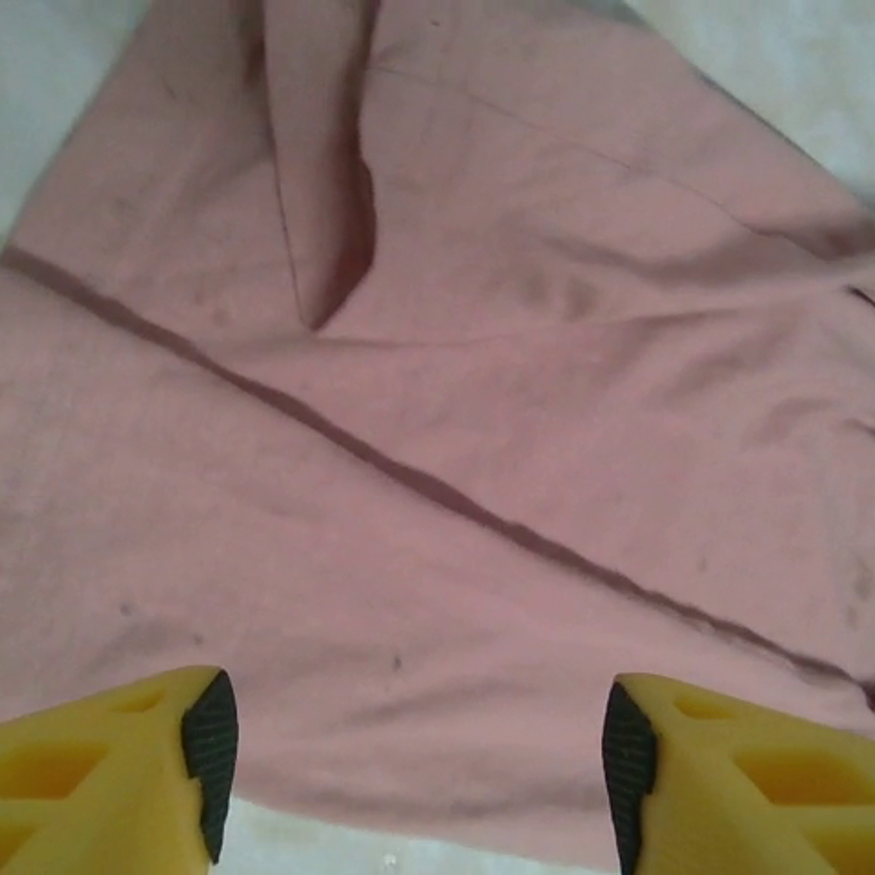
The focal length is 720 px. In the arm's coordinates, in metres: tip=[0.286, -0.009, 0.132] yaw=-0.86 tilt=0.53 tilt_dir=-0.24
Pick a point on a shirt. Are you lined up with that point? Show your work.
Shirt: at (443, 365)
Going straight down, the gripper lands at: (237, 507)
Offset right in the image ≈ 0.061 m
Offset up in the image ≈ 0.039 m
Image right, in the arm's axes = (cos(yaw), sin(yaw)) = (cos(-0.86), sin(-0.86)) = (0.652, -0.758)
Image up, in the arm's axes = (-sin(yaw), cos(yaw)) = (0.758, 0.652)
Move = offset right * image right + offset up * image up = 0.061 * (0.652, -0.758) + 0.039 * (0.758, 0.652) = (0.069, -0.021) m
Target = tip + move = (0.286, -0.009) + (0.069, -0.021) = (0.355, -0.030) m
Length of the move = sqrt(0.069^2 + (-0.021)^2) = 0.072 m
Lined up (within 0.02 m)? 0.072 >= 0.02, so no
